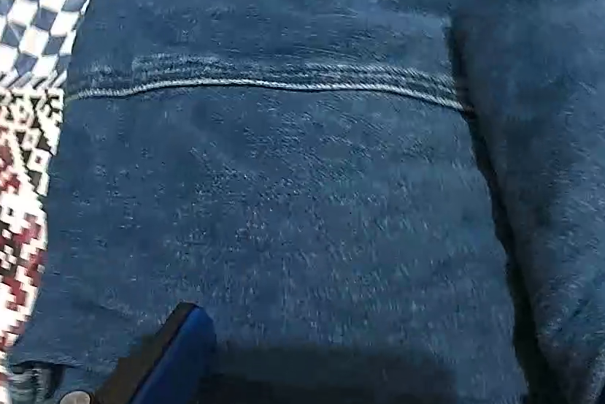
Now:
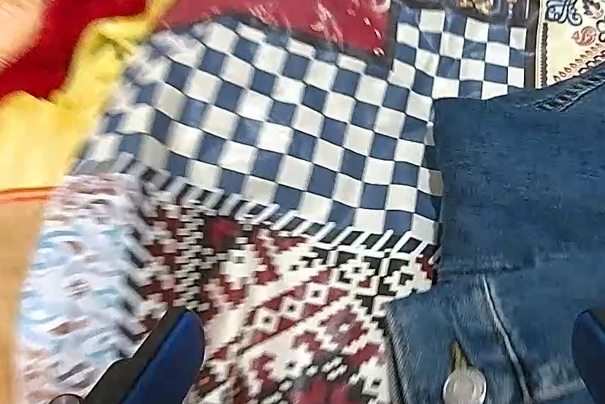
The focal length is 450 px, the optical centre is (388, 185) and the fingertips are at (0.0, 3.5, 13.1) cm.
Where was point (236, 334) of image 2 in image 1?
out of view
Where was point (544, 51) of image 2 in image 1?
out of view
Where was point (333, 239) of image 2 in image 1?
[12, 85]
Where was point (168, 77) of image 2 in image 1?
out of view
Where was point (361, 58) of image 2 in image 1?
out of view
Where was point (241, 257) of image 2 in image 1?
out of view
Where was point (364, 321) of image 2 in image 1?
[14, 153]
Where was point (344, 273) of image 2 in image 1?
[10, 112]
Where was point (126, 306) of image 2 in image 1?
out of view
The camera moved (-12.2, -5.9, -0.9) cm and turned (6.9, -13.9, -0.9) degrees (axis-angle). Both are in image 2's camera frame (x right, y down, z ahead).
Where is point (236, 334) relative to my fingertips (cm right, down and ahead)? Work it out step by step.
Match in image 1: out of view, so can't triangulate
Depth ≈ 19.2 cm
Right of the camera ≈ -7.0 cm
Down from the camera ≈ 6.9 cm
Offset = (right, down, depth) − fingertips = (-7.0, 6.9, 19.2) − (0.0, 3.5, 13.1) = (-7.0, 3.4, 6.1) cm
If I closed now, would that point be between the fingertips? no
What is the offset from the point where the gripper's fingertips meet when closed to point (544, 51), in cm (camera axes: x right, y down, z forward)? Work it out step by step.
Match in image 1: out of view, so can't triangulate
Depth ≈ 26.6 cm
Right of the camera ≈ 10.0 cm
Down from the camera ≈ -8.5 cm
Offset = (right, down, depth) − fingertips = (10.0, -8.5, 26.6) − (0.0, 3.5, 13.1) = (10.0, -12.0, 13.5) cm
If I closed now, would that point be between the fingertips? no
